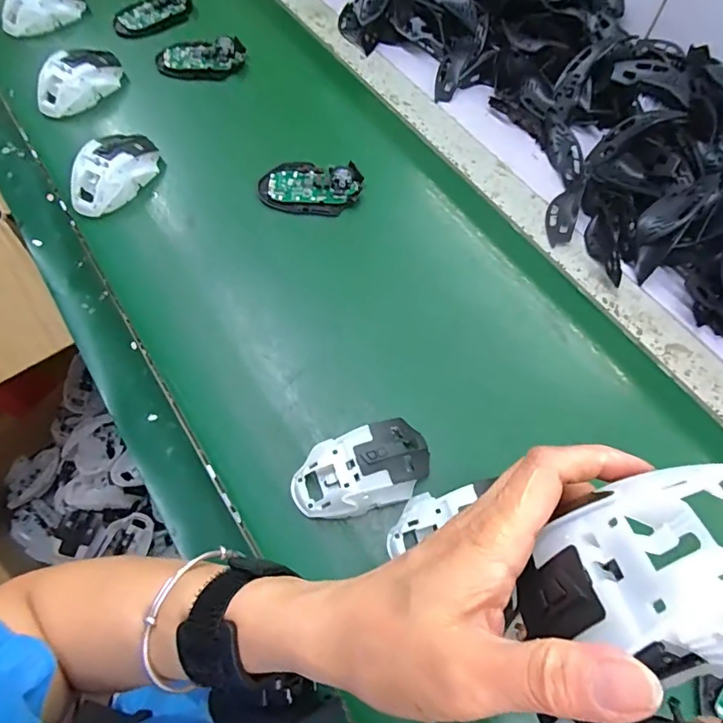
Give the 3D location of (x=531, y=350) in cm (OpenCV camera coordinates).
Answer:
(16.4, -1.0, 45.7)

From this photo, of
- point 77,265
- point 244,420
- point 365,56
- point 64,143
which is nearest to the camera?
point 244,420

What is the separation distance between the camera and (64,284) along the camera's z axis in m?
0.483

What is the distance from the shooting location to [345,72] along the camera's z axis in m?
0.632

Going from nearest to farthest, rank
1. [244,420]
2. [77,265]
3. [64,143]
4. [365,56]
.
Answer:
[244,420]
[77,265]
[64,143]
[365,56]

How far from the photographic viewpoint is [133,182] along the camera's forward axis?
0.536 metres

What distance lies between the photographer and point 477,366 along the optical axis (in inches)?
17.98

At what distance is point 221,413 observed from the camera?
0.435 metres

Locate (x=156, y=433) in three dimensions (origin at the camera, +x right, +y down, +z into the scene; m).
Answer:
(-0.183, 0.064, 0.423)

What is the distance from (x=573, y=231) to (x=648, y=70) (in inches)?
8.02

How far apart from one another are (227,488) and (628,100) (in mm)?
616

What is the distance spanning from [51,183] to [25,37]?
0.905 feet

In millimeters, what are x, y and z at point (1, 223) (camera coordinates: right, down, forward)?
(-449, -172, 590)

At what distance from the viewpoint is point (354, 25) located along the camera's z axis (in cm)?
67.5

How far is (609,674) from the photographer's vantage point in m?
0.133

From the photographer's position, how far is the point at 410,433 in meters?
0.410

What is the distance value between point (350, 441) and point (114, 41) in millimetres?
668

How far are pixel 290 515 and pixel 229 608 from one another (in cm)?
17.8

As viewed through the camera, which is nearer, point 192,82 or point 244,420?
point 244,420

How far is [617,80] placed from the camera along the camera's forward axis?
554 mm

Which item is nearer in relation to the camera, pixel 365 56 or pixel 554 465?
pixel 554 465

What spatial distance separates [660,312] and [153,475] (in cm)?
50.9

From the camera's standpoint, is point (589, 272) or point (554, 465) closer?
point (554, 465)
